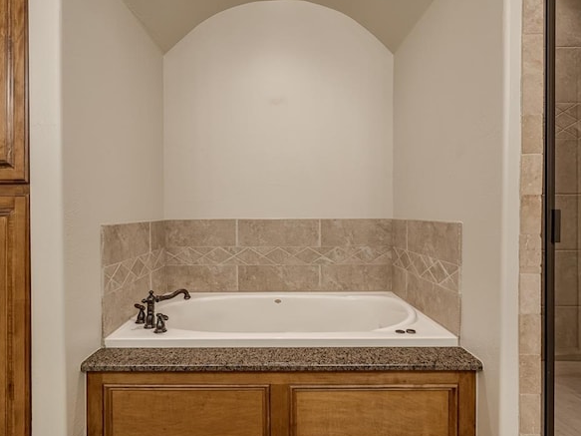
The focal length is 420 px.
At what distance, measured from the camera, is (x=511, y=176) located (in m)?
1.50

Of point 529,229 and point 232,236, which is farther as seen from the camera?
point 232,236

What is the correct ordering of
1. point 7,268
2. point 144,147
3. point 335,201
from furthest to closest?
point 335,201 > point 144,147 > point 7,268

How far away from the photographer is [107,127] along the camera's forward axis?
1.84 m

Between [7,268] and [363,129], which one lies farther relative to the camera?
[363,129]

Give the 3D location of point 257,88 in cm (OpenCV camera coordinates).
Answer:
(-21, -82, 269)

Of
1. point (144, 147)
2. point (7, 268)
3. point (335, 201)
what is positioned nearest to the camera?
point (7, 268)

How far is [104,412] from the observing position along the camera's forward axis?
5.31ft

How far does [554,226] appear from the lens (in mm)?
1525

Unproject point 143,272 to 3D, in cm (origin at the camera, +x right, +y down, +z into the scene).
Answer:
(-80, 30, 228)

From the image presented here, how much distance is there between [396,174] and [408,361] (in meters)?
1.34

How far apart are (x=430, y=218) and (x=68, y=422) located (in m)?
1.76

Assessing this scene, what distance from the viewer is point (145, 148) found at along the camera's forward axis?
233cm

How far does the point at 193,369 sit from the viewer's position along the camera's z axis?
160 cm

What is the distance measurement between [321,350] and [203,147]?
153cm

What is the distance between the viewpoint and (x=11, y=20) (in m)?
1.48

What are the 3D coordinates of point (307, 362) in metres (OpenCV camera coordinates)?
(0.06, 0.55, 1.62)

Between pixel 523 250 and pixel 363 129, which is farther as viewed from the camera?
pixel 363 129

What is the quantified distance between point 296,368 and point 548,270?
973 millimetres

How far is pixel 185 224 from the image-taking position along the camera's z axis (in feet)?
8.83

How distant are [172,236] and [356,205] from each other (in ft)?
3.91

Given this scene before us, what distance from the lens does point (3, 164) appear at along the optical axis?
4.87 feet

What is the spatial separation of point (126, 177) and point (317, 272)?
4.28 feet
